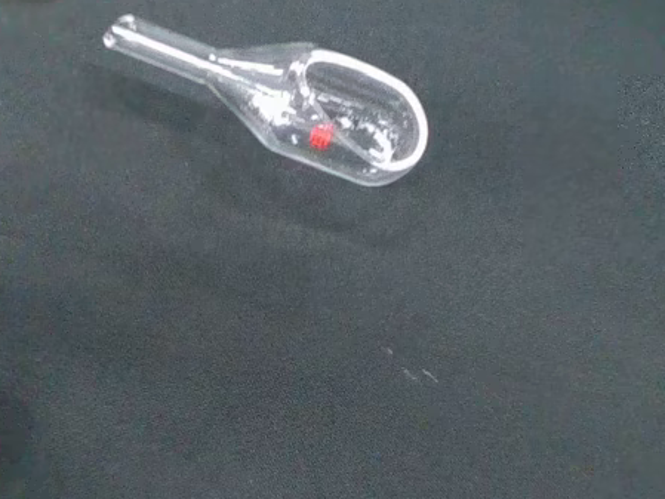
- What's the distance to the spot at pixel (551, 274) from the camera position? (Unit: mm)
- 297 mm
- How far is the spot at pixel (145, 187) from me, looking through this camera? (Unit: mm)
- 282 mm
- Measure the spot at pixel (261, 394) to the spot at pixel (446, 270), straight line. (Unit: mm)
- 73 mm
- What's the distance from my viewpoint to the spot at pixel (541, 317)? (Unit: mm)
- 290 mm
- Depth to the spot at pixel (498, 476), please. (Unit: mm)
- 266 mm
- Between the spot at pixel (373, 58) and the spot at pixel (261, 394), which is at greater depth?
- the spot at pixel (373, 58)
